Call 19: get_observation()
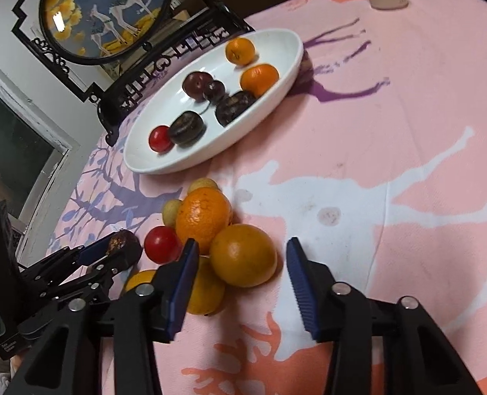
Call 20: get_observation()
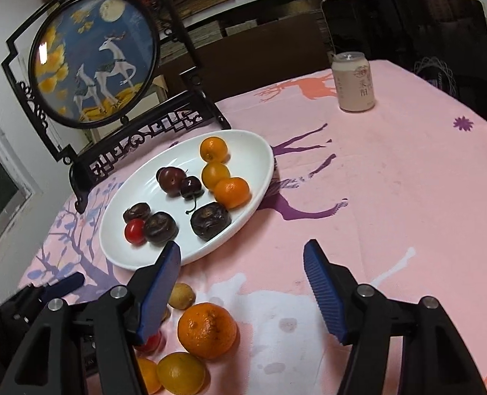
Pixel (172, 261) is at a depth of 11 cm.
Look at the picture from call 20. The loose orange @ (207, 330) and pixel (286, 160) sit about 23 cm from each other.
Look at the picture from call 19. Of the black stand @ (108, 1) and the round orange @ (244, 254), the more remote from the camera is the black stand.
